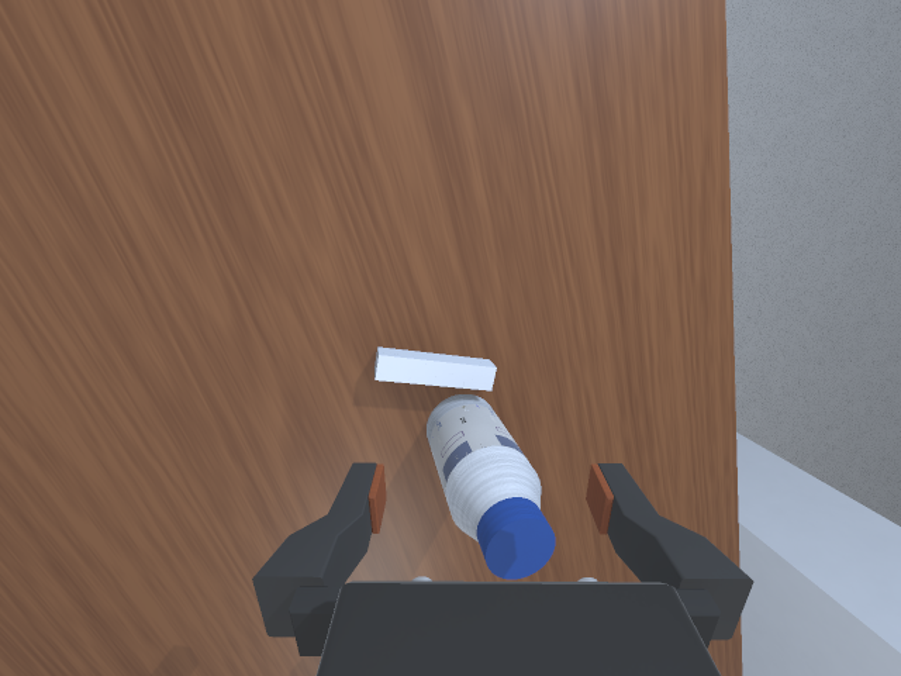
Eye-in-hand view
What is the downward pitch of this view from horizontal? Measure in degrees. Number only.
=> 69
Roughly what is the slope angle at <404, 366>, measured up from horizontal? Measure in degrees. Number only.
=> 0
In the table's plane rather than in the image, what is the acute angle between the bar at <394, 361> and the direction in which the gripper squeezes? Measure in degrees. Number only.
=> 11
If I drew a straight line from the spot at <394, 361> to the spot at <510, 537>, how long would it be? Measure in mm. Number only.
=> 105
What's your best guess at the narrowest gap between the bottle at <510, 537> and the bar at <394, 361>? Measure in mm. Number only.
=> 9
